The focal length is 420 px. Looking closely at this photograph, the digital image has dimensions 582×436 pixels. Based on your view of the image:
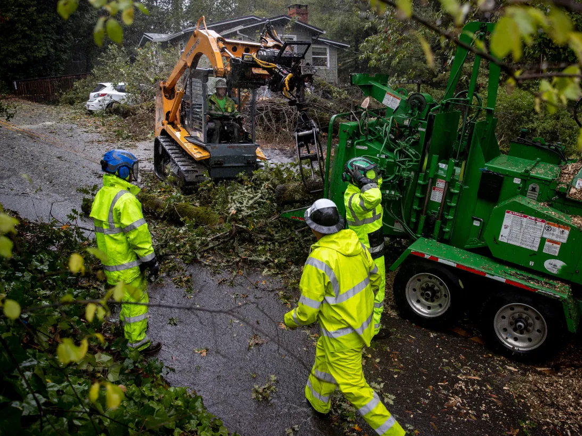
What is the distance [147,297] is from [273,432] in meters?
2.03

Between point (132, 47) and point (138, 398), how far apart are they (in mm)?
38611

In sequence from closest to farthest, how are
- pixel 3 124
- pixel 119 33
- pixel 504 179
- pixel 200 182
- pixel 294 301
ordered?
pixel 119 33 → pixel 504 179 → pixel 294 301 → pixel 200 182 → pixel 3 124

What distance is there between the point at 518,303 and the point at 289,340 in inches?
107

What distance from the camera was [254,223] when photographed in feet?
24.8

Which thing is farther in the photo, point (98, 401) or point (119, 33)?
point (98, 401)

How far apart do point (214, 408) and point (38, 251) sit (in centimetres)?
310

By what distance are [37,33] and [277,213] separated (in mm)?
24912

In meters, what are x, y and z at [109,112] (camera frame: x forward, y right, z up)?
(19.50, -8.28, 4.81)

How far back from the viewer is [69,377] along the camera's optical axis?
281 cm

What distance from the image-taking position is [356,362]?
3517mm

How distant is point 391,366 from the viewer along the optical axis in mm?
4779

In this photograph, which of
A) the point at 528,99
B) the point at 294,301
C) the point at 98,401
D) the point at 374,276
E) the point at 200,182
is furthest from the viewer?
the point at 528,99

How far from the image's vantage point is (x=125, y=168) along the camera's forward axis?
4.46 m

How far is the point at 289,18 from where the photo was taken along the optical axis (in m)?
24.5

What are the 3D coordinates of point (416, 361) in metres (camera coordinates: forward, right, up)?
(4.90, 1.48, -1.68)

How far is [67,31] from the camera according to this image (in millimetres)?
28024

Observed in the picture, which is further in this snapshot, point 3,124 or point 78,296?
point 3,124

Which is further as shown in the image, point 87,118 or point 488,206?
point 87,118

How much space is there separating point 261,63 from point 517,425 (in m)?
6.59

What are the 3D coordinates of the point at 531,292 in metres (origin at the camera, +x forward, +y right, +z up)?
(4.76, 2.76, -0.86)

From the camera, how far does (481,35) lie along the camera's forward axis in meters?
5.28

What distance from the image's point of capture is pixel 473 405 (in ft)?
13.9
